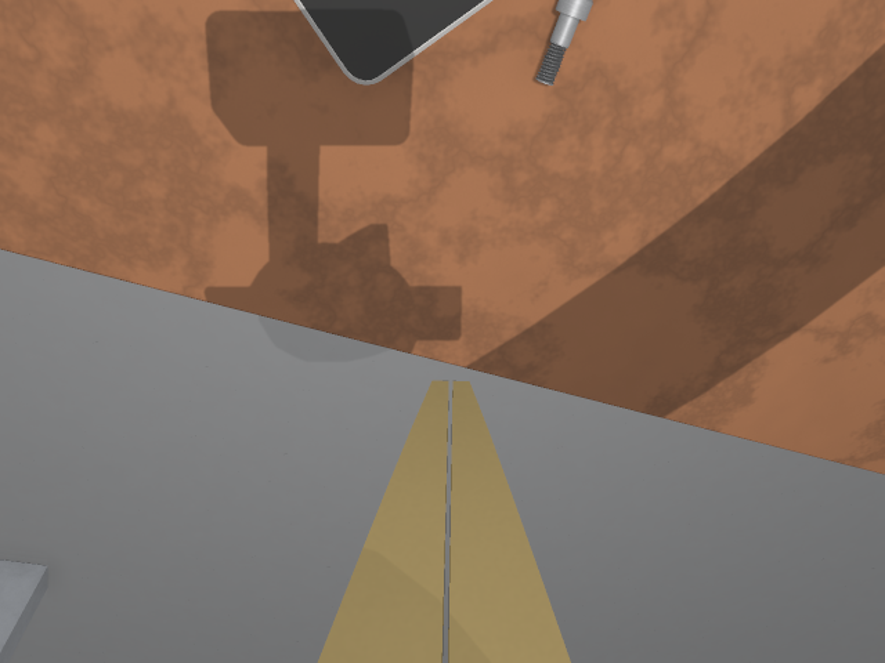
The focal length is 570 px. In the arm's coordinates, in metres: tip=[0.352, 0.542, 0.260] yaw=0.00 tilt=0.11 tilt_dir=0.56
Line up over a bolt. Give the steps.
Bolt: at (563, 36)
Where the gripper would land: (415, 115)
Gap right in the image ≈ 0.056 m
Gap up in the image ≈ 0.030 m
Image right, in the arm's axes = (cos(yaw), sin(yaw)) = (cos(0.00), sin(0.00)) = (1.000, 0.000)
Image up, in the arm's axes = (-sin(yaw), cos(yaw)) = (0.000, 1.000)
Move = gap right × image right + gap up × image up = 0.056 × (1.000, 0.000) + 0.030 × (0.000, 1.000) = (0.056, 0.030) m
Goal = tip + move = (0.352, 0.542) + (0.056, 0.030) = (0.408, 0.572) m
Length of the move = √(0.056² + 0.030²) = 0.064 m
Lined up already (within 0.02 m)? 0.064 ≥ 0.02, so no
